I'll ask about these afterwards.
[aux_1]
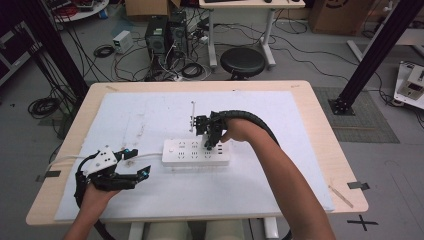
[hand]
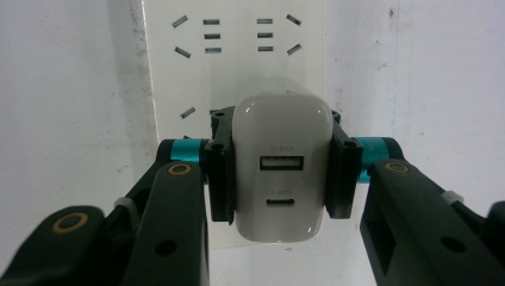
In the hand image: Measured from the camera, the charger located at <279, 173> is 85mm away.
